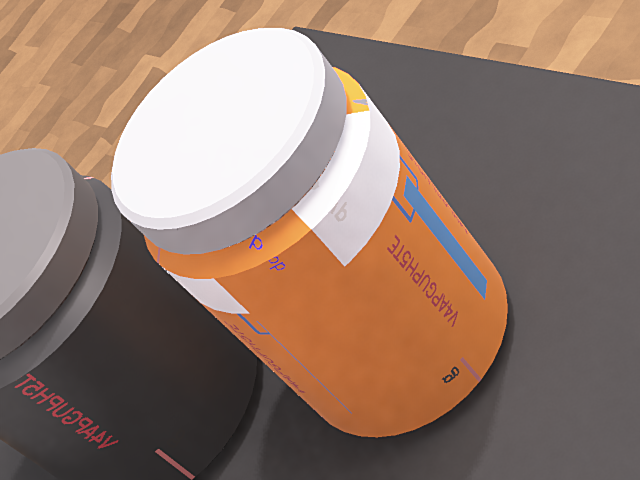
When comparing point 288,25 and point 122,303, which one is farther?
point 288,25

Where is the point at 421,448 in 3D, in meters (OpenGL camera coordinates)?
(0.030, -0.061, -0.363)

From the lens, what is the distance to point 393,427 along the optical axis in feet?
1.18

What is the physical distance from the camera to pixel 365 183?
0.31m

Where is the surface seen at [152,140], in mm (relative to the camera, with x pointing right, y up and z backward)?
(-44, 26, -324)

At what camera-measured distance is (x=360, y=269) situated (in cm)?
31.5

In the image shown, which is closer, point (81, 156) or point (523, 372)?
point (523, 372)

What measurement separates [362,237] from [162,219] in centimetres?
5.1

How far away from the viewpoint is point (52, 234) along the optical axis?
13.56 inches

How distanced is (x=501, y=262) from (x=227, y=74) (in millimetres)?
116

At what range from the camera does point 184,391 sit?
380 millimetres

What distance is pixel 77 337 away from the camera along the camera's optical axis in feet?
1.14

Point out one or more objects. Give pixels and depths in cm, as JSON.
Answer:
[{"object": "jar", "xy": [311, 232], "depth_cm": 30.2}]

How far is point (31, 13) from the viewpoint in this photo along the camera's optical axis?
2.82 metres

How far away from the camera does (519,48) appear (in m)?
1.88

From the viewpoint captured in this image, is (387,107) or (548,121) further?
(387,107)

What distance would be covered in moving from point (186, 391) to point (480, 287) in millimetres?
97

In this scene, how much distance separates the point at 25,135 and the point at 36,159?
7.237 ft
